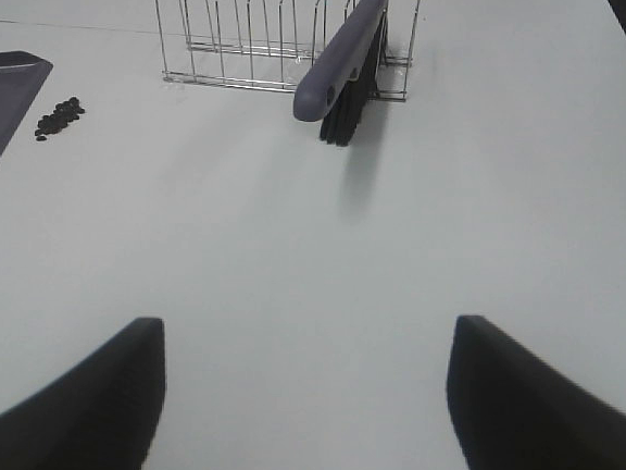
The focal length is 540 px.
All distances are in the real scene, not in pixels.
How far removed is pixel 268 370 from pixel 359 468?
0.297ft

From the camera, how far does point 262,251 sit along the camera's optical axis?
0.47 metres

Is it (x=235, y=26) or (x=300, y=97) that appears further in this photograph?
(x=235, y=26)

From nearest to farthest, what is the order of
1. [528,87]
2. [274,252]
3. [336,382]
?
[336,382] → [274,252] → [528,87]

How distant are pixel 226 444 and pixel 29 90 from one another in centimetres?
48.2

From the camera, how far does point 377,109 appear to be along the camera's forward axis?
2.035ft

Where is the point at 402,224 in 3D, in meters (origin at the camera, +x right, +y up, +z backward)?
(0.082, 0.010, -0.500)

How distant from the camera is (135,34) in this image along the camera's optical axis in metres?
0.72

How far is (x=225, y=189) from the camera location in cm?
52.6

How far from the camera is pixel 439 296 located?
447mm

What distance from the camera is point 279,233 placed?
490 mm

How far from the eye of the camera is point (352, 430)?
37.4 cm

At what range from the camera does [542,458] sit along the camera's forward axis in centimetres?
8.3

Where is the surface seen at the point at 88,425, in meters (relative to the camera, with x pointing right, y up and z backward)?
(-0.033, -0.028, -0.081)

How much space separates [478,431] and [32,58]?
0.72m

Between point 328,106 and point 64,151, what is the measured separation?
304mm

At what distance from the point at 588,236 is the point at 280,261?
0.906 ft

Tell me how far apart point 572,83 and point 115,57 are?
0.57 meters

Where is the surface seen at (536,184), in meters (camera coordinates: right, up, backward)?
(0.220, 0.050, -0.540)

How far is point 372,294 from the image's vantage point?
44.7cm

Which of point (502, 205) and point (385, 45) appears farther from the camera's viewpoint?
point (385, 45)

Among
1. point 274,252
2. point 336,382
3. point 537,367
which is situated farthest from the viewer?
point 274,252

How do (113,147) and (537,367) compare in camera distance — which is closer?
(537,367)
